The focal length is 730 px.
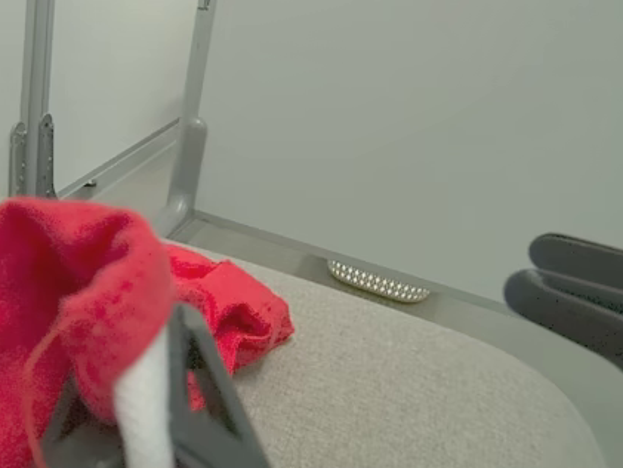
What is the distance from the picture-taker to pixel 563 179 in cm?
102.6

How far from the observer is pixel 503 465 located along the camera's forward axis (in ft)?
1.273

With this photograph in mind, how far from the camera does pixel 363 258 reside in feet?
3.500

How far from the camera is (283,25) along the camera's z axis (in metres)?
0.998

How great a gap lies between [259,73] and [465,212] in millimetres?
340

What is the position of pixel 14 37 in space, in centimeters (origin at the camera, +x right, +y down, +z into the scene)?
(-44.6, -30.0, 105.5)

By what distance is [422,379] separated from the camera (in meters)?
0.445

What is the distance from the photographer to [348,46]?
100.7 centimetres

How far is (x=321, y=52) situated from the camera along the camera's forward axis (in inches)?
39.94

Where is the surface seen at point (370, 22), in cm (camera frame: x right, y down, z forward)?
(7.3, -27.3, 99.2)

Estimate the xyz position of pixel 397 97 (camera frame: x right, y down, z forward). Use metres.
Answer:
(0.110, -0.182, 1.025)

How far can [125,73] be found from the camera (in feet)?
4.427

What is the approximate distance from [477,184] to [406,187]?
92 mm

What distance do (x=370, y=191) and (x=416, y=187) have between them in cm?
6.2

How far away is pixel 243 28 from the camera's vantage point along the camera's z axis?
0.994 m
